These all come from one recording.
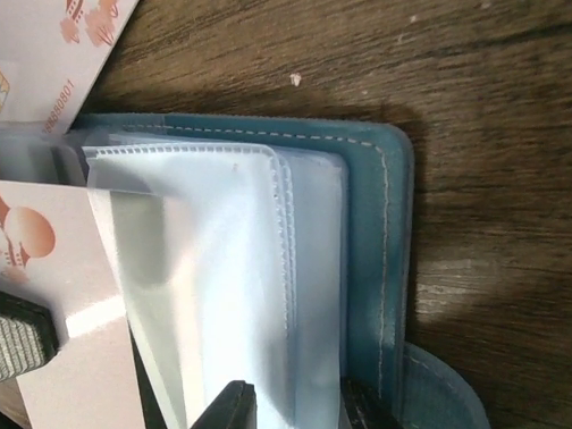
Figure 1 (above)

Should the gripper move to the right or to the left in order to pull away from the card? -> right
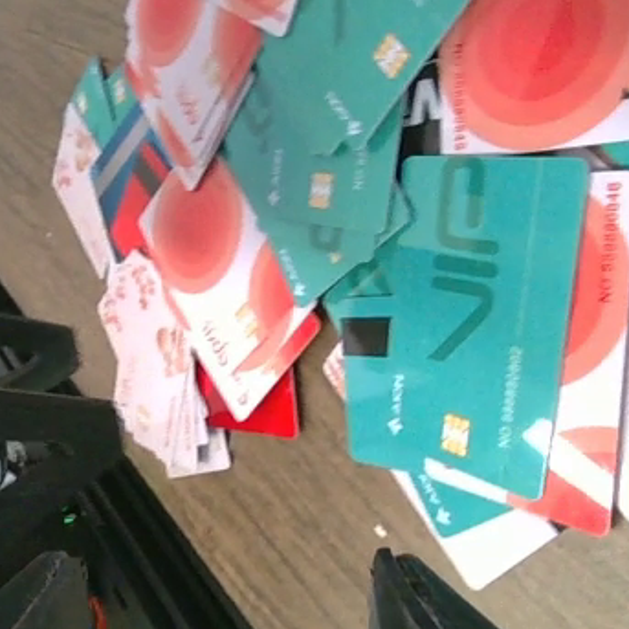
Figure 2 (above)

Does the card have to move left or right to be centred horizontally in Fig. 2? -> left
